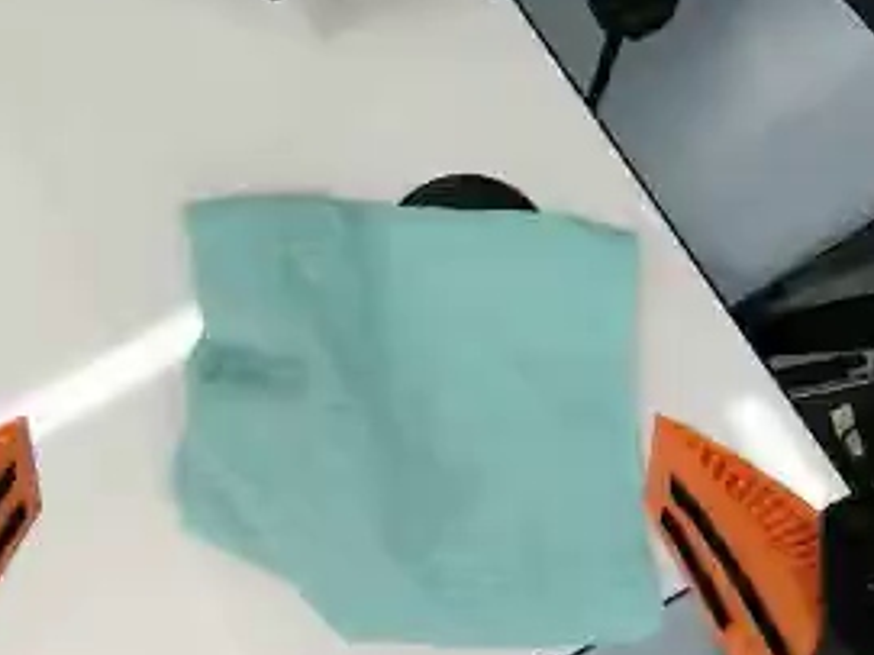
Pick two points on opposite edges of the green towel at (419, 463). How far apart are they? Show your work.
Physical size ≈ 20.8 cm
Opposite edges: (419, 208), (419, 640)
Size in the image = 640 − 208 = 432 px
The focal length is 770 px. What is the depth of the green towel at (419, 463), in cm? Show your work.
Distance = focal length × physical size / size in the image = 770 × 20.8 / 432 = 37.1 cm
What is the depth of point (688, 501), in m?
0.16
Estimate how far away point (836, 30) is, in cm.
117.5
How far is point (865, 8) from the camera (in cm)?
38.7
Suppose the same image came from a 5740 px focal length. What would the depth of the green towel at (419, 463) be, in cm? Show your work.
Distance = focal length × physical size / size in the image = 5740 × 20.8 / 432 = 276.4 cm
